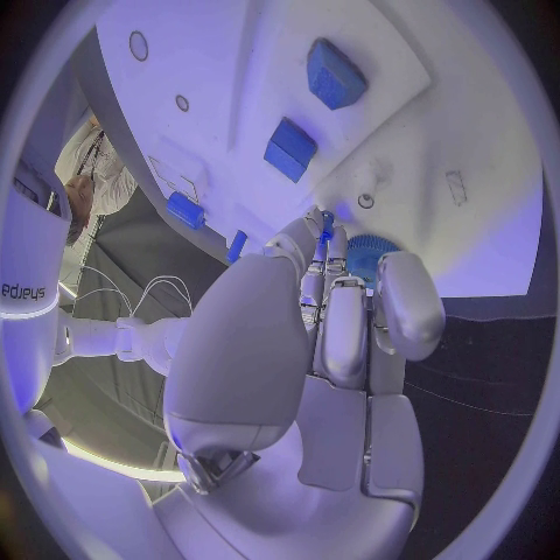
distance from camera to the spot at pixel (322, 169)	0.081 m
the spot at pixel (294, 191) to the spot at pixel (287, 184) straight line	0.007 m
the spot at pixel (287, 184) z-depth	0.106 m
depth to the spot at pixel (359, 181)	0.077 m
